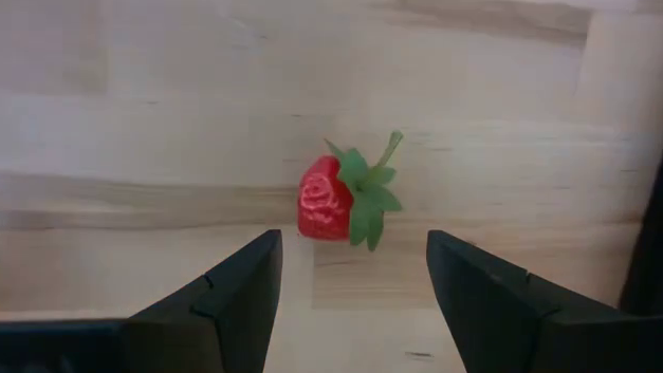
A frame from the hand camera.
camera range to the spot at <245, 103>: 5.1 inches
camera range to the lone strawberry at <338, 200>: 5.2 inches
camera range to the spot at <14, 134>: 4.9 inches
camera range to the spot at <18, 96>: 4.8 inches
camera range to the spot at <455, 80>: 5.3 inches
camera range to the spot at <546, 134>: 5.7 inches
